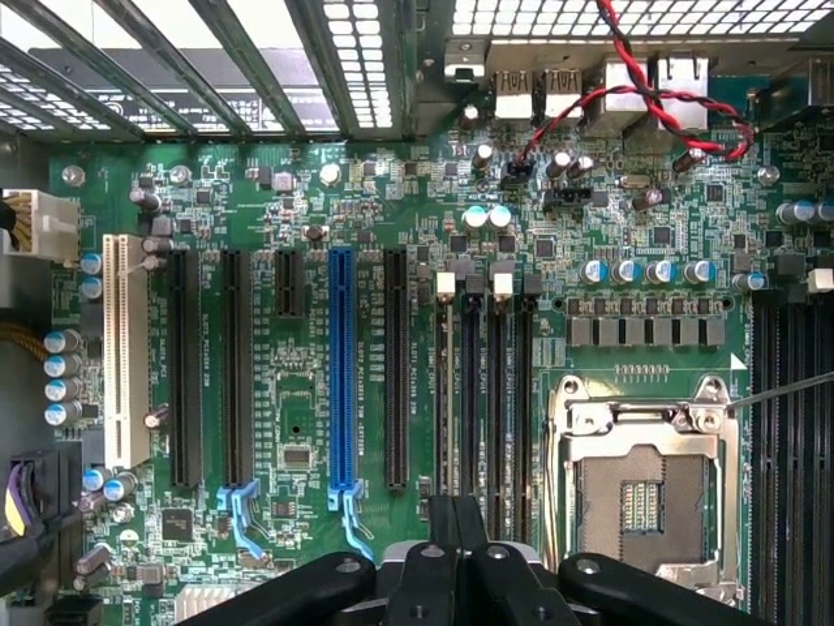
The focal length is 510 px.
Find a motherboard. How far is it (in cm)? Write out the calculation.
Pixel: (336, 335)
Opposite edges: (77, 380), (755, 363)
Size in pixels = √((755 − 77)² + (380 − 363)²) = 678 px
Physical size ≈ 26.5 cm
Depth = focal length × physical size / size in pixels = 510 × 26.5 / 678 = 19.9 cm
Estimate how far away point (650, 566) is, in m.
0.199
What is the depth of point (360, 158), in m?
0.199
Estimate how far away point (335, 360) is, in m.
0.194
